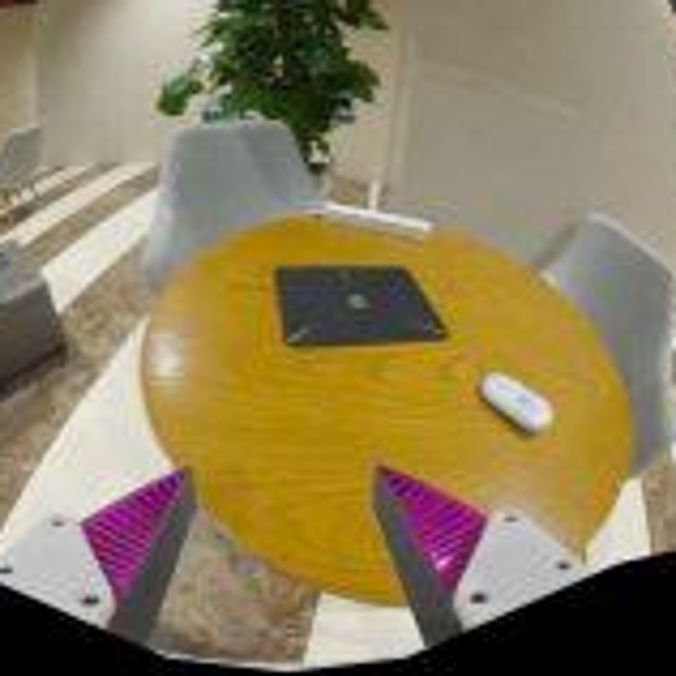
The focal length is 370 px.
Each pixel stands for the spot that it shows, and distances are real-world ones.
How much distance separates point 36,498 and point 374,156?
13.416 ft

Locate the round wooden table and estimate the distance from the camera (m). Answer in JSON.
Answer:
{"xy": [301, 434], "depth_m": 0.384}

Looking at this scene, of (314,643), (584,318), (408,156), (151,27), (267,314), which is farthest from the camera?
(151,27)

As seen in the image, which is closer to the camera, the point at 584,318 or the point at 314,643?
the point at 584,318

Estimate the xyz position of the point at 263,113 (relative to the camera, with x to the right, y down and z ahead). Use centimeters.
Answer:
(-30.1, -99.6, 142.1)

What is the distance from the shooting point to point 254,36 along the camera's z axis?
1.27 metres

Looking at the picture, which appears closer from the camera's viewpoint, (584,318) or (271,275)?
(271,275)

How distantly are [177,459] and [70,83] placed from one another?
5.20m

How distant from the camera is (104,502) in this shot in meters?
0.94

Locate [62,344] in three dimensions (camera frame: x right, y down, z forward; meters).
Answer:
(-1.228, 0.034, 1.350)

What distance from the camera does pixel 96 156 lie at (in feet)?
11.82

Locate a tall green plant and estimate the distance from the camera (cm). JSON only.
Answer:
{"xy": [280, 27], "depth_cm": 134.9}

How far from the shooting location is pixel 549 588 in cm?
6.3

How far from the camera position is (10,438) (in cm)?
97.5

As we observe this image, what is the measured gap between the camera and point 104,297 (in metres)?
1.73

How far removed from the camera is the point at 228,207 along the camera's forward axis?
124.0cm

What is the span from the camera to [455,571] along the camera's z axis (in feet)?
0.27

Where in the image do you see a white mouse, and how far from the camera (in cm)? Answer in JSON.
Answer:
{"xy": [515, 400], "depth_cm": 42.9}

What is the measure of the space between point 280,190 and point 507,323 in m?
1.03

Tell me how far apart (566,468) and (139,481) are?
117.5 centimetres
